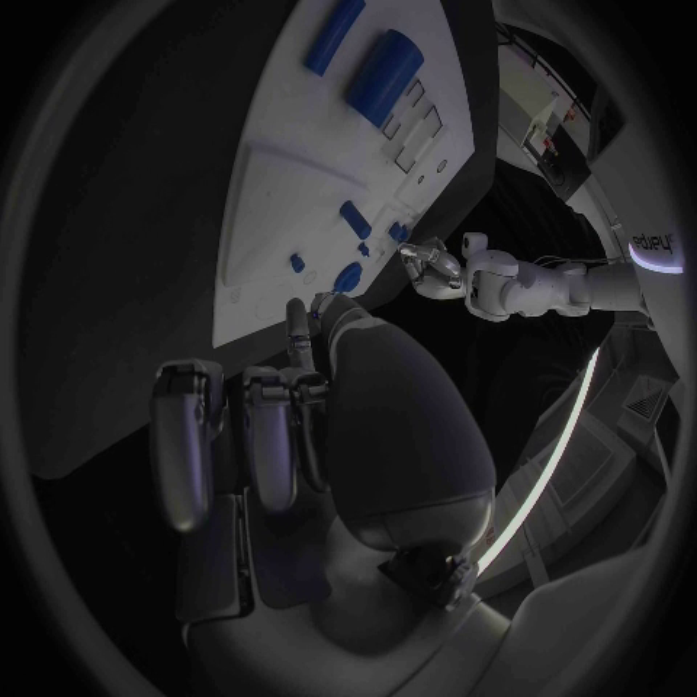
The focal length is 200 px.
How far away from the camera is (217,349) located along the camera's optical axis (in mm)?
243

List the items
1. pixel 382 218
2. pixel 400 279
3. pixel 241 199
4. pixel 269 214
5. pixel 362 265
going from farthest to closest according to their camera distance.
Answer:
pixel 400 279
pixel 362 265
pixel 382 218
pixel 269 214
pixel 241 199

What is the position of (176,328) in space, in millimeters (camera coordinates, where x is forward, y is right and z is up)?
(163, -178, 16)

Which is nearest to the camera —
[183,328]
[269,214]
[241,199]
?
[241,199]

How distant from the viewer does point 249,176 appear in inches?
3.93

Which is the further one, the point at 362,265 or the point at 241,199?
the point at 362,265

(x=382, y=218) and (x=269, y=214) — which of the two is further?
(x=382, y=218)

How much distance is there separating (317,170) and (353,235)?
0.125 metres

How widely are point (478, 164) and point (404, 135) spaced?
1.200ft

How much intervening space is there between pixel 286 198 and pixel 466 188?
1.694 ft

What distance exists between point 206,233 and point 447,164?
352 millimetres

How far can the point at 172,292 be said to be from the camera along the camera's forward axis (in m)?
0.133

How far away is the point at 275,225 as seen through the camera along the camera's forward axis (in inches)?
5.83

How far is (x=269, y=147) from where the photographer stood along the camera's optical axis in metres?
0.102

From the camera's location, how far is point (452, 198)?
15.49 inches

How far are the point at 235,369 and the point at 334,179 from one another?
305 mm

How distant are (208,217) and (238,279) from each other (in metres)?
0.055

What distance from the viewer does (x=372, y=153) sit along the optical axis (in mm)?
162

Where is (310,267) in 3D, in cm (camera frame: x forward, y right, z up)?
(23.8, -4.2, 8.1)

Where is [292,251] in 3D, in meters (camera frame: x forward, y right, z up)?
(0.190, -0.053, 0.080)

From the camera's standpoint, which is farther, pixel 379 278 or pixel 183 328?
pixel 379 278

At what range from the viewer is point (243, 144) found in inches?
3.54

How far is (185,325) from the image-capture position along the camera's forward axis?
17.2 centimetres
